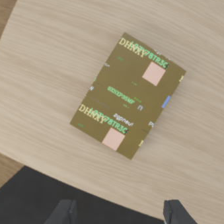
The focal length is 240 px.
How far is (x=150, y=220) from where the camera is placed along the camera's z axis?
1.056m

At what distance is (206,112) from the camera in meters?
0.436

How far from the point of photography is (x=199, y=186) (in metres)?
0.453

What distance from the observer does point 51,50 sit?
0.429m

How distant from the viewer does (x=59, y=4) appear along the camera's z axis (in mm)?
418

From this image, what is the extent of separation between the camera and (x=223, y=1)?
1.345 feet

